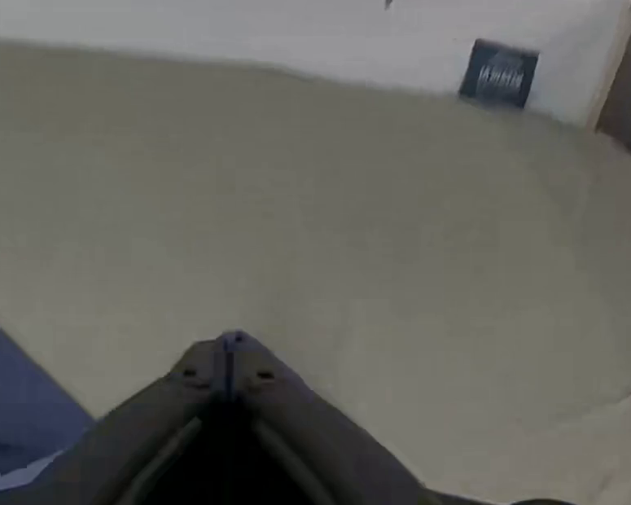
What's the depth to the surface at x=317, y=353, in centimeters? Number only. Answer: 48.8
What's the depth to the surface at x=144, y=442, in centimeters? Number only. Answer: 7.5
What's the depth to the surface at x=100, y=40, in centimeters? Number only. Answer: 92.9
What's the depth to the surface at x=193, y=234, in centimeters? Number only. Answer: 58.3
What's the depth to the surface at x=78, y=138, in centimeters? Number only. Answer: 68.9
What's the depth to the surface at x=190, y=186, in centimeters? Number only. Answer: 65.2
